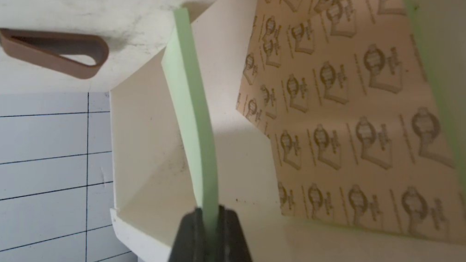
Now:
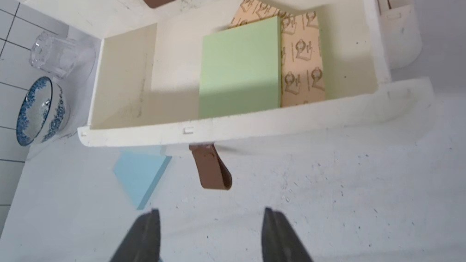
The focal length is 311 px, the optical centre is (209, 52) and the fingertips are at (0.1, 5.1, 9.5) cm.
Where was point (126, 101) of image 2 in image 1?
[161, 158]
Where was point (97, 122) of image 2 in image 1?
[124, 203]
